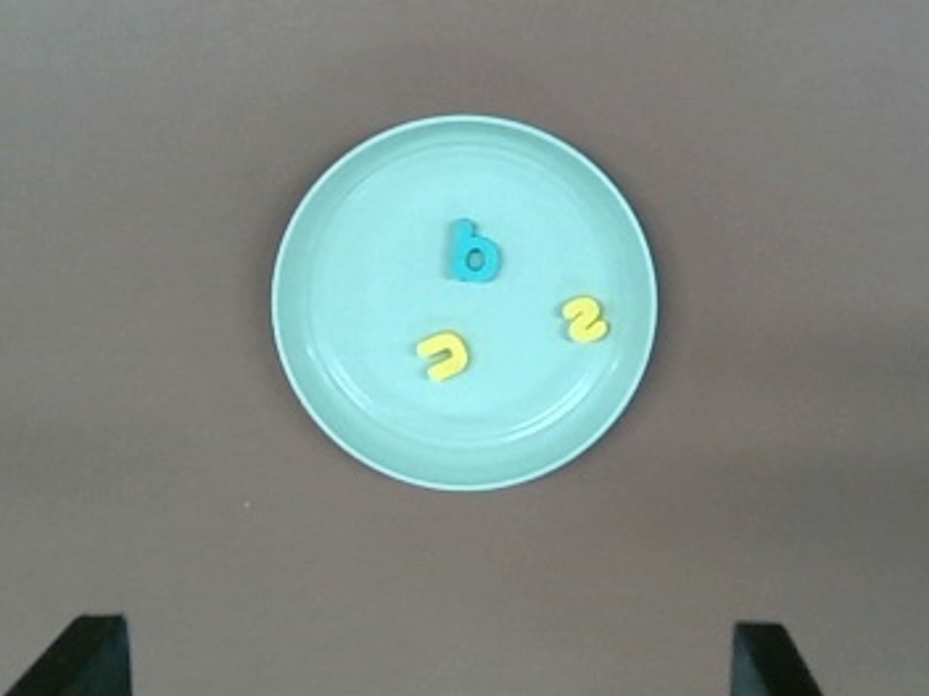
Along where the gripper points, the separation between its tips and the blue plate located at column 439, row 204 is 0.381m.
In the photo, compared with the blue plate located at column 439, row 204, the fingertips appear lower.
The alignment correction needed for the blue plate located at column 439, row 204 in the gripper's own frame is 0.022m to the left and 0.052m up.
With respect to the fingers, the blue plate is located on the left.
